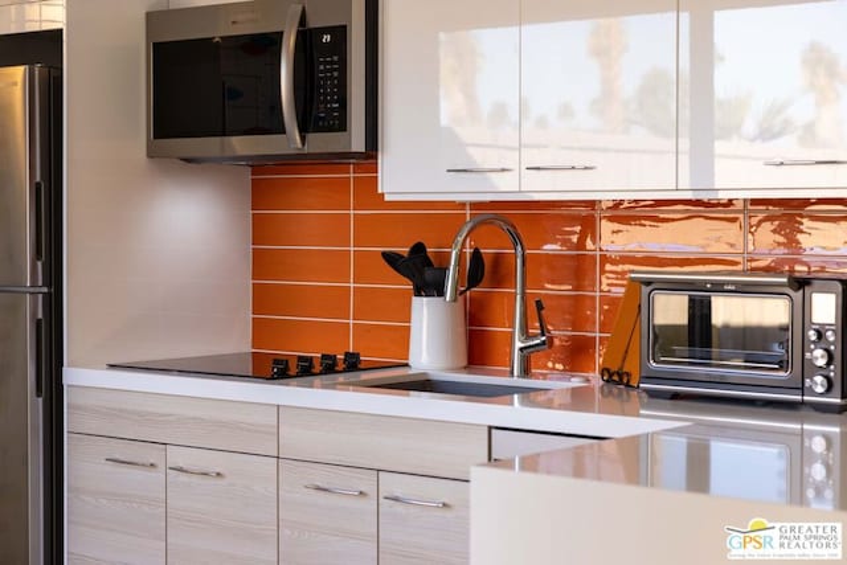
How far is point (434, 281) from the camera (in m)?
3.67
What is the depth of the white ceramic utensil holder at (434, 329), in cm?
363.7
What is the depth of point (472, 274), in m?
3.70
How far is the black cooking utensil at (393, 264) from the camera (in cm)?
376.0
